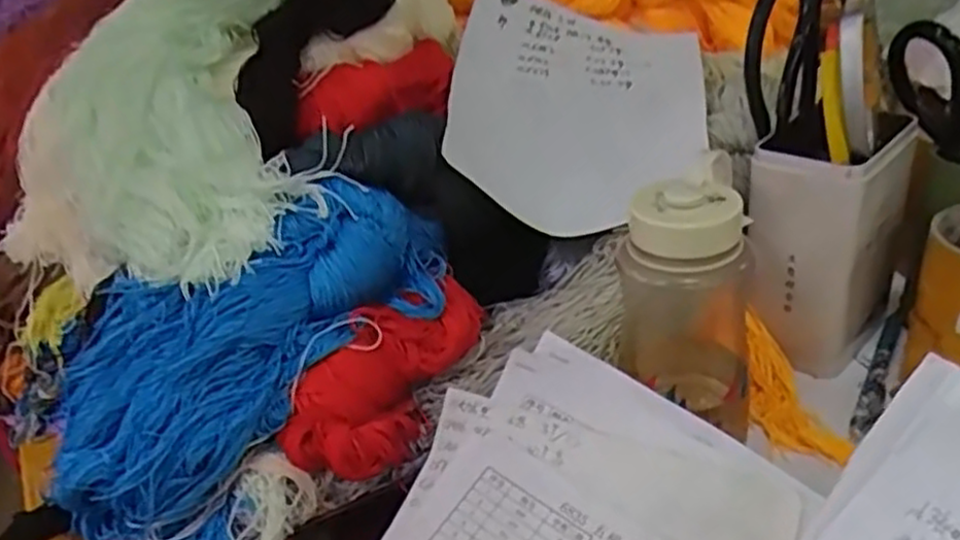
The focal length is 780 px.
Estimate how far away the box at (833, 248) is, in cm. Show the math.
Endpoints: (911, 120), (797, 369)
True span ~ 19.6 cm
Span in pixels = sqrt((911 - 797)**2 + (369 - 120)**2) = 274 px
Distance = focal length * true span / span in pixels = 780 * 19.6 / 274 = 55.8 cm
